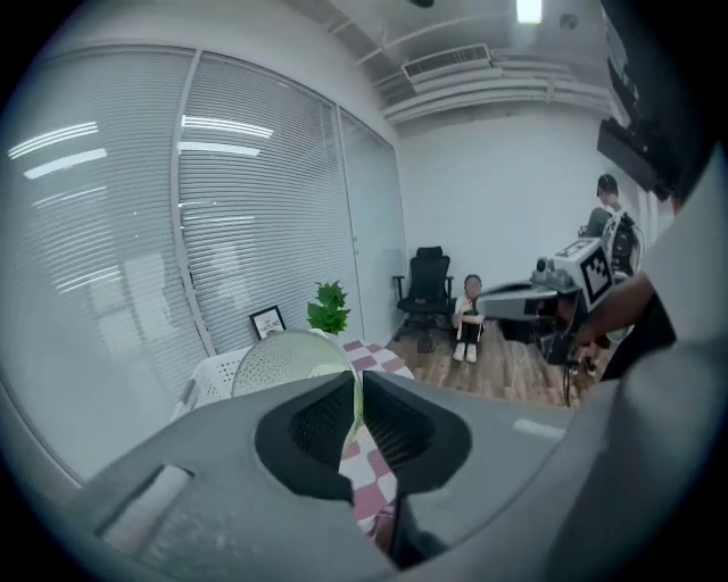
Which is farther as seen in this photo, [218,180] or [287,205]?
[287,205]

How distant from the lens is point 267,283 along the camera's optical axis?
2.679 ft

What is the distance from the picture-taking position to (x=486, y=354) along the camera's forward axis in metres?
1.442

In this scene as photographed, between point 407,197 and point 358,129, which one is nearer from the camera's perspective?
point 358,129

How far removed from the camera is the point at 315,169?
3.246ft

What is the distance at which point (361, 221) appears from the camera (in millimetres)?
1395

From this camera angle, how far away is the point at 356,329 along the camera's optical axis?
1420mm

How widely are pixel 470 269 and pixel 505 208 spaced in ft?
2.843

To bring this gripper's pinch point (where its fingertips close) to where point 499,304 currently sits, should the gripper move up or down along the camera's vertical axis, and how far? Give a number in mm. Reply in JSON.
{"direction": "up", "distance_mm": 34}

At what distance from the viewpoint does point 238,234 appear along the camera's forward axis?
2.230 ft

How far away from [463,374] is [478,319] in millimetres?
533

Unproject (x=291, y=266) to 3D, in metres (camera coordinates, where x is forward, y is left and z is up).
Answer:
(0.924, 0.386, 0.121)

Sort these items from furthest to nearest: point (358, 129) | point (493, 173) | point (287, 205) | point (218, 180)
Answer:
point (493, 173)
point (358, 129)
point (287, 205)
point (218, 180)

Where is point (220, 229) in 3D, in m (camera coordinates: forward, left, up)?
(0.610, 0.617, 0.260)

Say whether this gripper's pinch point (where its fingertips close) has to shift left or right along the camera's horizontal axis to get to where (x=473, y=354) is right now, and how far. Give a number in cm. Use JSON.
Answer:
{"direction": "right", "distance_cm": 107.6}

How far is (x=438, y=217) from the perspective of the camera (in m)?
1.993

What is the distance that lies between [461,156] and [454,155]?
0.285 feet

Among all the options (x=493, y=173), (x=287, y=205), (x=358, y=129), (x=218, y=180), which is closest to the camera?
(x=218, y=180)

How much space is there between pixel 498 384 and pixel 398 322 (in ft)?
4.231

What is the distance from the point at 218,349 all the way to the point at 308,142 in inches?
51.83

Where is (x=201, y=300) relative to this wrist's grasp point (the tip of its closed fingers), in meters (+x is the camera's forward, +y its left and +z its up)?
(0.458, 0.672, 0.000)

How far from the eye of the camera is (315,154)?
3.186 ft

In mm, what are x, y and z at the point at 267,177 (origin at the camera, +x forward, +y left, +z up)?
(754, 490, 585)

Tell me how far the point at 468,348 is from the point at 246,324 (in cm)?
182.6

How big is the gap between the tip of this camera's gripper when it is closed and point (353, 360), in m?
0.595

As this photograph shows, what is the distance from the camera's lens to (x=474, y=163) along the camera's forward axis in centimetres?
158.5
